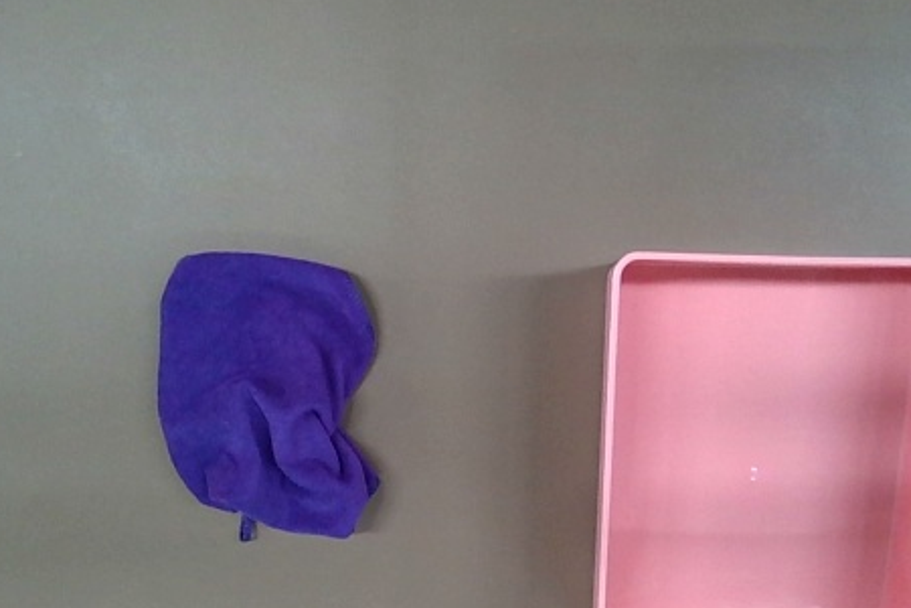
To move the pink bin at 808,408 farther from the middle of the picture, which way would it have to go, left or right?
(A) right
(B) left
A
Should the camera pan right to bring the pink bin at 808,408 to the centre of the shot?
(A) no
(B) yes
B
